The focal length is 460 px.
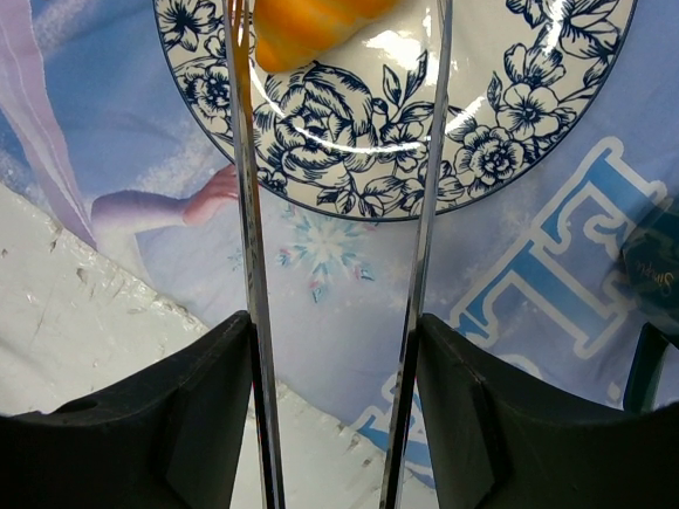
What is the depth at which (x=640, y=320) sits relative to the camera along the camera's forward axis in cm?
25.1

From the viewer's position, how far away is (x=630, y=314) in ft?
0.823

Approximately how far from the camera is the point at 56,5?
0.241 meters

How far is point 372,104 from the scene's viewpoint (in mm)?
231

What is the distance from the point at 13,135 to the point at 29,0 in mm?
73

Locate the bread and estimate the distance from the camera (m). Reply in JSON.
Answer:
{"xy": [326, 13], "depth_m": 0.191}

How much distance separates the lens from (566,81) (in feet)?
0.696

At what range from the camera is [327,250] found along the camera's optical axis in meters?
0.261

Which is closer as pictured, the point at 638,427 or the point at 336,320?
the point at 638,427

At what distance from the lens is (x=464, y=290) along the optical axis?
0.843 feet

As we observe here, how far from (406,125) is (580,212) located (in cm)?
10.1

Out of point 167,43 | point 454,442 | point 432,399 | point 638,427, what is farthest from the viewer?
point 167,43

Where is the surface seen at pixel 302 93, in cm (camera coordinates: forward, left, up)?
(23.2, 1.9, 8.1)

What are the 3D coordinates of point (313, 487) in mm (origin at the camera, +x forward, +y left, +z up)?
(305, 18, -155)

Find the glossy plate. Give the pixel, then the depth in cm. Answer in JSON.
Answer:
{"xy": [479, 153], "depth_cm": 22.8}

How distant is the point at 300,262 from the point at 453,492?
0.179 m

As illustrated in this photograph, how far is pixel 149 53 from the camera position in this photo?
242 mm

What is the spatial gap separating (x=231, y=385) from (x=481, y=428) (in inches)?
2.53

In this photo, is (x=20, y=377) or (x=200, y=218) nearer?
(x=200, y=218)
